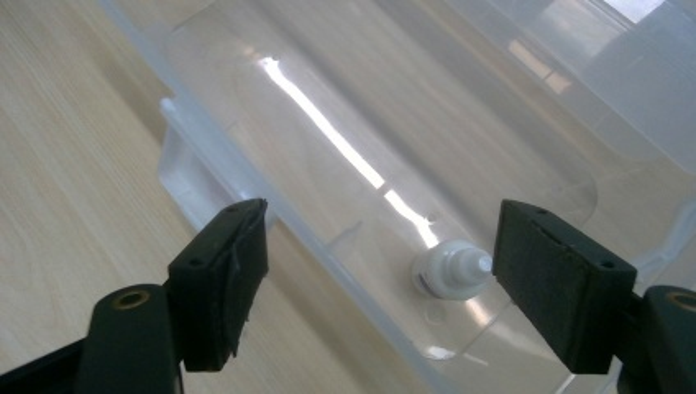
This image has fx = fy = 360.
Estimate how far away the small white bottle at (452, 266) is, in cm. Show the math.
Physical size ≈ 2.9 cm
Edges: (452, 240), (452, 299)
Apparent size = 299 - 240 = 59 px
Distance from the camera = focal length * physical size / apparent size = 360 * 2.9 / 59 = 17.7 cm
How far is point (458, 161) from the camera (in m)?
0.249
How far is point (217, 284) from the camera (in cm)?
6.8
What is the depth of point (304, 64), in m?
0.265
